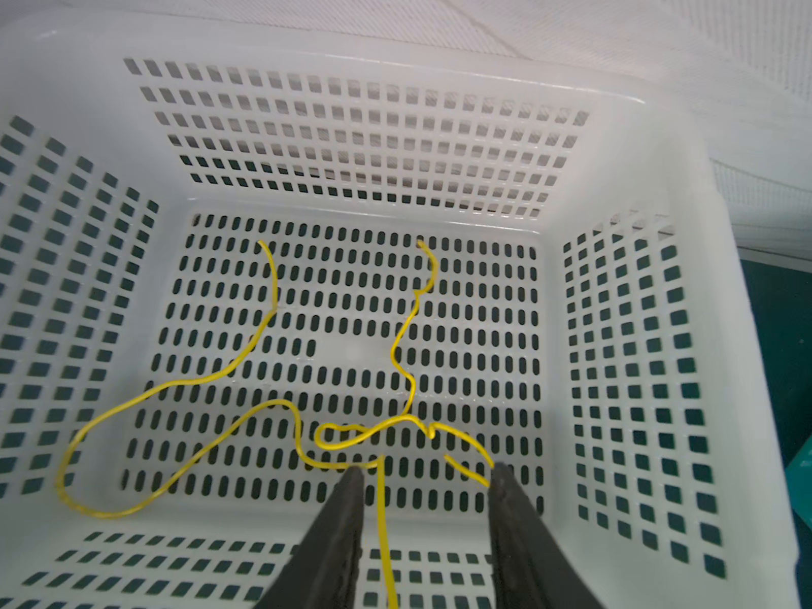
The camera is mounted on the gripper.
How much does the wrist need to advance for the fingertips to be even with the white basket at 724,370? 4.7 cm
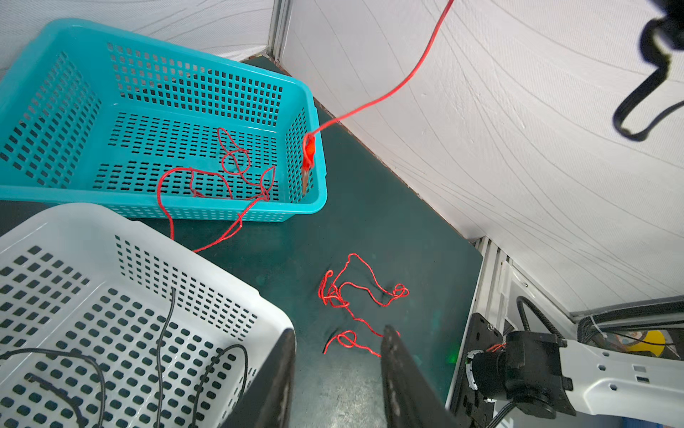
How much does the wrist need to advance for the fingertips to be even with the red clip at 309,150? 31.0 cm
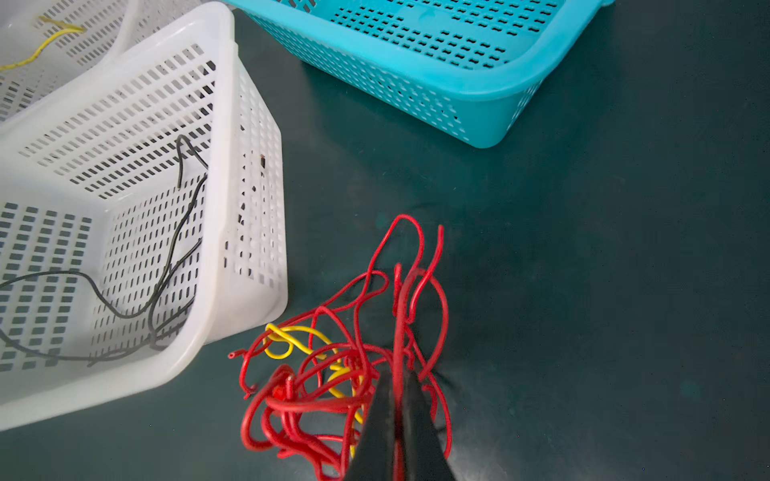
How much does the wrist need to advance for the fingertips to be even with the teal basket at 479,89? 8.6 cm
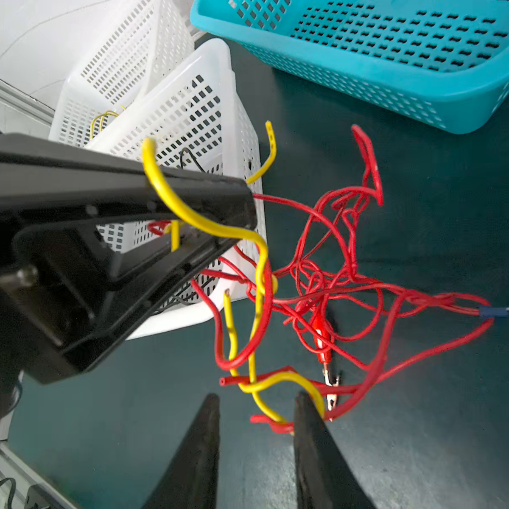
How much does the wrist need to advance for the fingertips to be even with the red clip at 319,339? 12.6 cm
